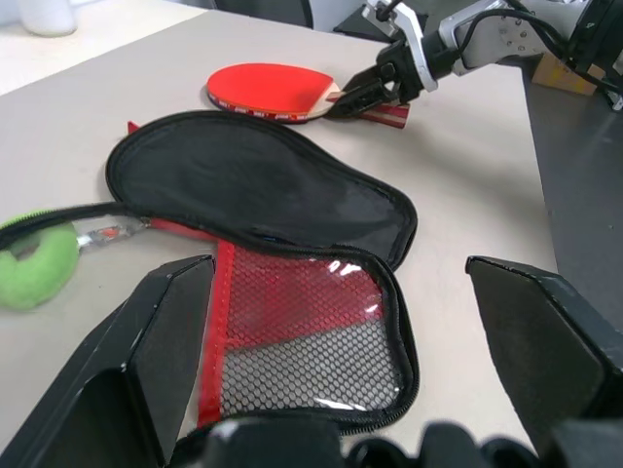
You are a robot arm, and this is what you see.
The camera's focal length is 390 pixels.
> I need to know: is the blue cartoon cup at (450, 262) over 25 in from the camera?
can't see any blue cartoon cup
> Give the 3D distance separating pixel (322, 97) and pixel (135, 128). [inches]
8.7
> Locate the unzipped paddle-shaped soft case and estimate the distance from the camera (inches).
(272, 205), 12.8 in
